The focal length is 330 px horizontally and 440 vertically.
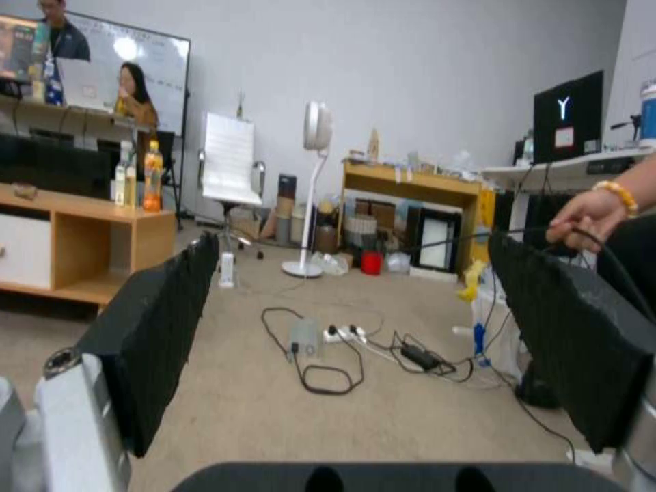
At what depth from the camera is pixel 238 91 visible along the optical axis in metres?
4.045

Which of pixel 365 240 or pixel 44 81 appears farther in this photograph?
pixel 365 240

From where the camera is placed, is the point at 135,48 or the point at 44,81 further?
the point at 135,48

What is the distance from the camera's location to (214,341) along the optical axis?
139.1cm

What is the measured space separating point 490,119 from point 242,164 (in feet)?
10.099

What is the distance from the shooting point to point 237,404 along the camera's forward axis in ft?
3.410

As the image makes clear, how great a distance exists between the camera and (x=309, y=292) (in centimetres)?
218.1

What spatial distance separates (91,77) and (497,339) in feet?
9.045

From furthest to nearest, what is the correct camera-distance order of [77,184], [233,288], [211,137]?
[211,137], [233,288], [77,184]

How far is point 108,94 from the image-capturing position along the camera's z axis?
91.43 inches

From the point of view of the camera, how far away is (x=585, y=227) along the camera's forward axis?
0.616m

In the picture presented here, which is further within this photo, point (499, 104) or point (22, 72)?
point (499, 104)

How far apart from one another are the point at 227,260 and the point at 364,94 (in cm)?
271.3

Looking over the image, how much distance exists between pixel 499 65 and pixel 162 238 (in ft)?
13.856

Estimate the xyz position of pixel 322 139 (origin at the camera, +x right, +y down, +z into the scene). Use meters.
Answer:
(-0.054, -0.568, 2.481)

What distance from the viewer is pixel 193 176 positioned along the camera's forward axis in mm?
4094

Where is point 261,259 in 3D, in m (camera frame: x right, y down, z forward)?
(-0.575, 0.112, 2.795)

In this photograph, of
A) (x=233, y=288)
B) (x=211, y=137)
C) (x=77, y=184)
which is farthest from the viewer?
(x=211, y=137)

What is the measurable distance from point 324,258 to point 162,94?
2.614 metres

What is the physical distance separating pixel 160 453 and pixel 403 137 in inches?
150.59

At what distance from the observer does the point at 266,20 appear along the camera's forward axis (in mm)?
3991

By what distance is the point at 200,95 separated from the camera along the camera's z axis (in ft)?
13.243

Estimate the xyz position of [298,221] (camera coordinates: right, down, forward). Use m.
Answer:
(-0.346, -0.160, 3.630)
